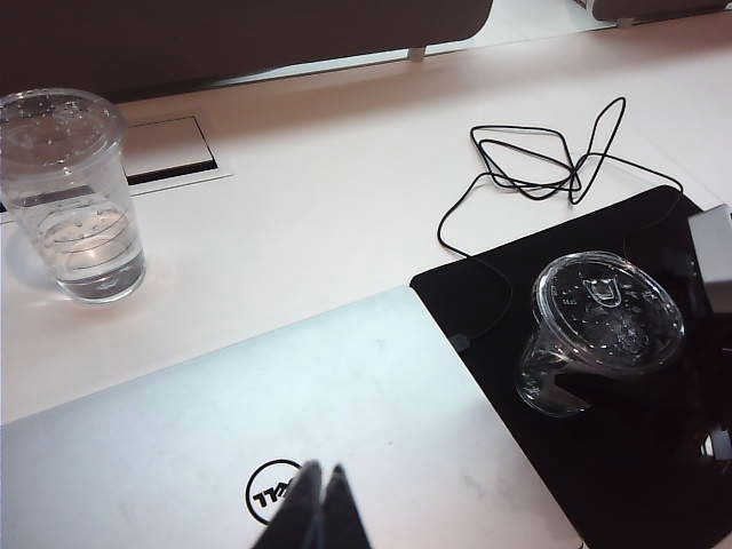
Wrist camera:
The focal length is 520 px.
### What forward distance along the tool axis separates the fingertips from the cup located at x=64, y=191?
24.6 centimeters.

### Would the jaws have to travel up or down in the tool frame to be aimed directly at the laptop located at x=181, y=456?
Down.

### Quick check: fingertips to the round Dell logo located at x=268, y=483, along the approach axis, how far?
16.2 centimeters.

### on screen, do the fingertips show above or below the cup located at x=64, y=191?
Below.

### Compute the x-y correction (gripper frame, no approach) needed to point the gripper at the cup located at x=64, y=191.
Left by 18.8 centimeters; down by 3.3 centimeters.

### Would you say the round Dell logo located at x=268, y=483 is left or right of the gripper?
Left.

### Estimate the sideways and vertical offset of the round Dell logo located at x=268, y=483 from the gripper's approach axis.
Left by 6.1 centimeters; down by 19.9 centimeters.

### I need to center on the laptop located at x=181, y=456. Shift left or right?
Left.

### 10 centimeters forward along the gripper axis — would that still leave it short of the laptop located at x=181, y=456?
Yep.

